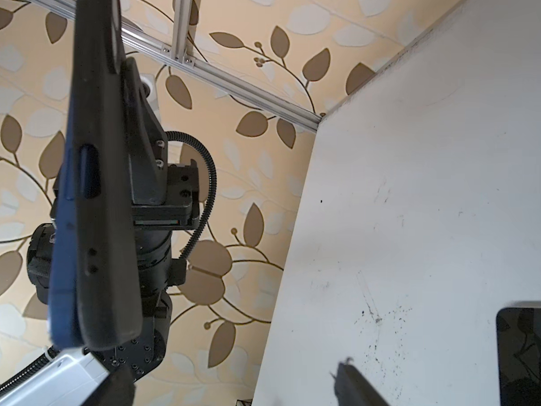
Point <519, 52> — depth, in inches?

About 14.7 inches.

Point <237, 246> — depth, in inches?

About 31.2 inches.

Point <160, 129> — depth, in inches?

About 8.5 inches.

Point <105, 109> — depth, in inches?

About 4.0 inches.

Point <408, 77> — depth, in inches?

About 21.8 inches.

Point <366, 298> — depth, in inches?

About 17.8 inches.

